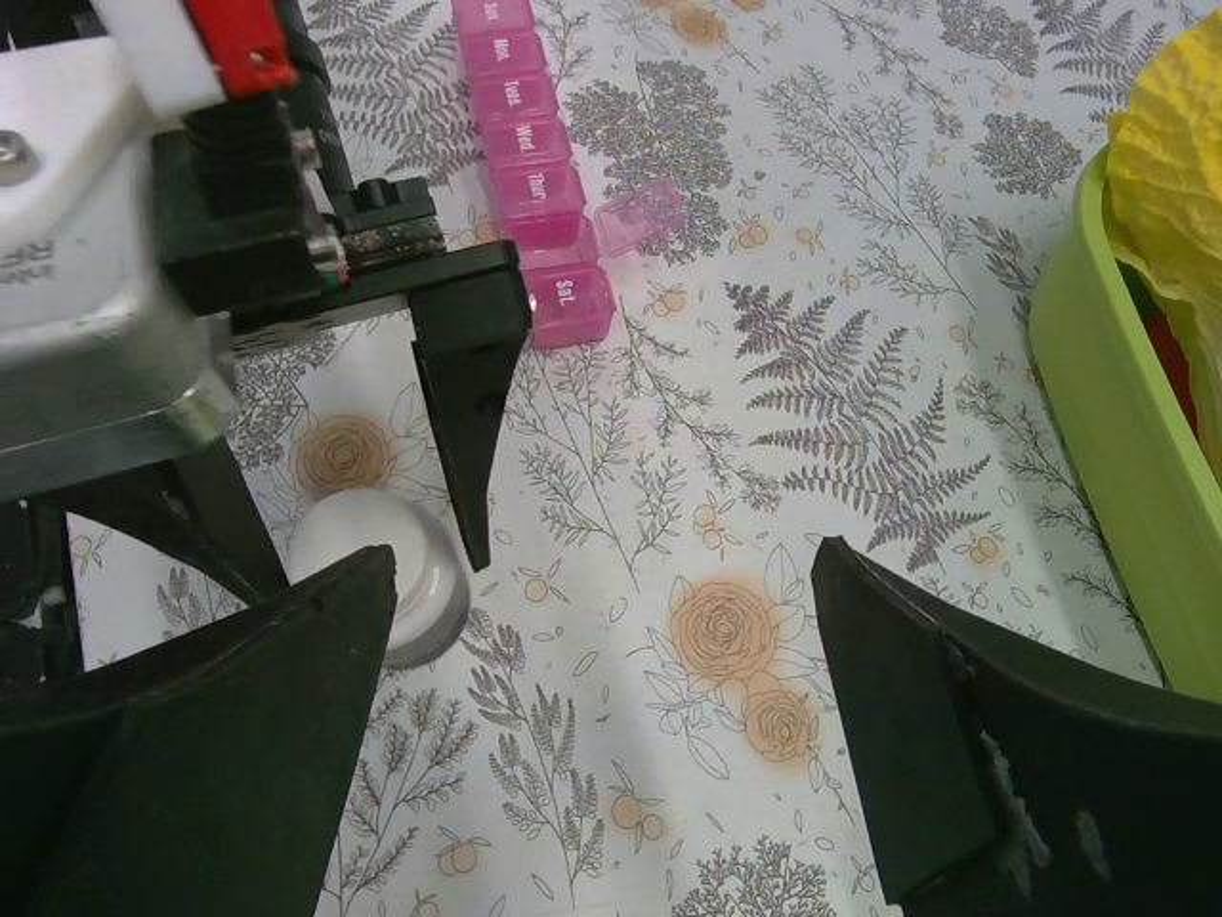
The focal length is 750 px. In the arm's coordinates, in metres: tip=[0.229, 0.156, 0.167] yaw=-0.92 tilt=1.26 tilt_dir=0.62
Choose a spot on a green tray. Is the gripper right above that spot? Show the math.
Green tray: at (1152, 488)
Spot straight below the gripper: (568, 665)
Offset right in the picture ≈ 0.214 m
Offset up in the picture ≈ 0.060 m
Picture right, in the arm's axes = (cos(yaw), sin(yaw)) = (cos(-0.92), sin(-0.92)) = (0.606, -0.796)
Picture up, in the arm's axes = (-sin(yaw), cos(yaw)) = (0.796, 0.606)
Move = offset right * picture right + offset up * picture up = 0.214 * (0.606, -0.796) + 0.060 * (0.796, 0.606) = (0.177, -0.134) m
Goal = tip + move = (0.229, 0.156) + (0.177, -0.134) = (0.406, 0.022) m
Length of the move = sqrt(0.177^2 + (-0.134)^2) = 0.222 m
Lined up (within 0.02 m)? 0.222 >= 0.02, so no
